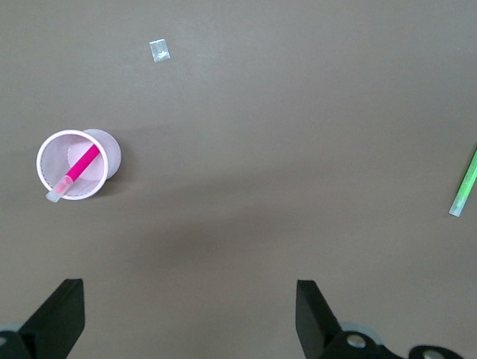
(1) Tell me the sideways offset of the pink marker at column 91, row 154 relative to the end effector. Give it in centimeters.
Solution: I'd say 16.0 centimeters left.
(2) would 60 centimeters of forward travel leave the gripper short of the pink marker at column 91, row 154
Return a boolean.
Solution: false
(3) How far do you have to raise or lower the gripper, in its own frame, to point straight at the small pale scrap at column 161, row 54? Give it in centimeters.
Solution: Move the gripper 17.3 centimeters up.
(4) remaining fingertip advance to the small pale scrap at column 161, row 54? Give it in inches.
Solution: 15.2 inches from the fingertips.
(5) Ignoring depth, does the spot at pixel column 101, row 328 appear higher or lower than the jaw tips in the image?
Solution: In the image, the spot at pixel column 101, row 328 appears lower than the jaw tips.
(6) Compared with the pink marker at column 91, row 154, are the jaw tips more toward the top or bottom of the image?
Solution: The jaw tips are closer to the bottom edge than the pink marker at column 91, row 154.
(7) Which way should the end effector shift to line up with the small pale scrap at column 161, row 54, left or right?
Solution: My answer: left.
